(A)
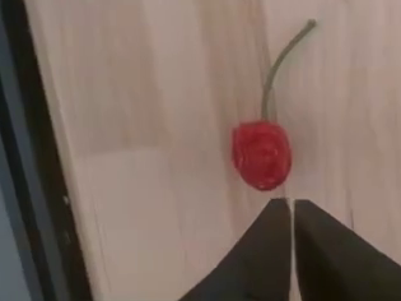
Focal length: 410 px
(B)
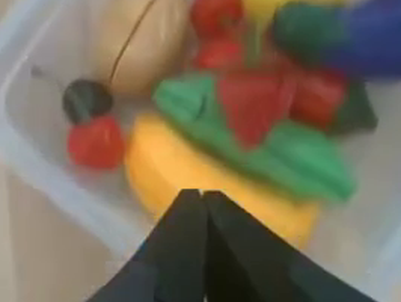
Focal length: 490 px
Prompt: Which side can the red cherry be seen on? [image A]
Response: Right.

